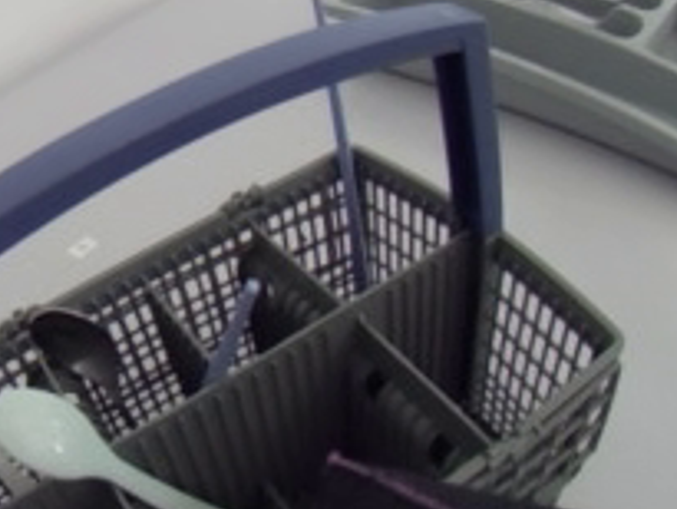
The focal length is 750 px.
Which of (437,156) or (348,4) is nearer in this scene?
(437,156)

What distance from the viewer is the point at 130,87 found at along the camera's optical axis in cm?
62.6

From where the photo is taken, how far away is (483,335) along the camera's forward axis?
0.302m

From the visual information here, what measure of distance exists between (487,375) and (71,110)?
0.450 m

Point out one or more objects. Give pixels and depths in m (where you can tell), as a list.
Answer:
- pale plastic spoon (107, 470): 0.211 m
- grey mesh basket (516, 381)

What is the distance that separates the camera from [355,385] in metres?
0.271

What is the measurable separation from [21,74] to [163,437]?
0.577 metres

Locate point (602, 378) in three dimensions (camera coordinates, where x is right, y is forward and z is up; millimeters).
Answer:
(87, 231, -38)

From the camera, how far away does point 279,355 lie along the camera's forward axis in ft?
0.802

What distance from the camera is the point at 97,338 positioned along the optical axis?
26.4cm

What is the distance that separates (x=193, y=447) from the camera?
23.9 cm

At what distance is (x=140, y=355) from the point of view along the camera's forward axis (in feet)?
0.983

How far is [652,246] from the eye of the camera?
0.435 metres

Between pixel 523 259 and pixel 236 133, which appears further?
pixel 236 133

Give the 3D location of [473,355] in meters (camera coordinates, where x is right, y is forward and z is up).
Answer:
(0.058, 0.313, -0.041)

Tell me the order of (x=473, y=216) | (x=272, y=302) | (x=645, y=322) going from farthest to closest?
(x=645, y=322) → (x=272, y=302) → (x=473, y=216)

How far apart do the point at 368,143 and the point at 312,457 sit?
0.291 meters

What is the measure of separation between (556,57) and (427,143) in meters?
0.142
